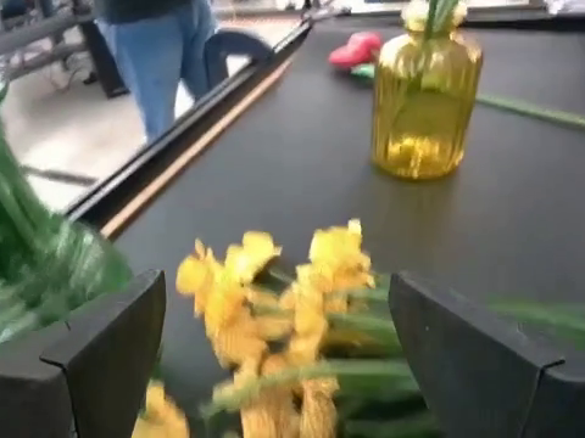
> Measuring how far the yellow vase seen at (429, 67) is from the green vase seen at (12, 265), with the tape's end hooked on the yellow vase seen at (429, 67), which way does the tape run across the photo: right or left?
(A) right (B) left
B
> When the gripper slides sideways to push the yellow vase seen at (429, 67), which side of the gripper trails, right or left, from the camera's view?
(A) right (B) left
B
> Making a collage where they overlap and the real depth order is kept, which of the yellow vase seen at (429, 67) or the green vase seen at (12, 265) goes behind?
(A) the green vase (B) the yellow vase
B
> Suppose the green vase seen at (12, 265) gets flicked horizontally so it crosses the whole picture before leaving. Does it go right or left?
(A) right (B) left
A
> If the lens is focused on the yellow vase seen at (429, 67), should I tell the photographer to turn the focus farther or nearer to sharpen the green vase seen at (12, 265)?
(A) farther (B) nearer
B
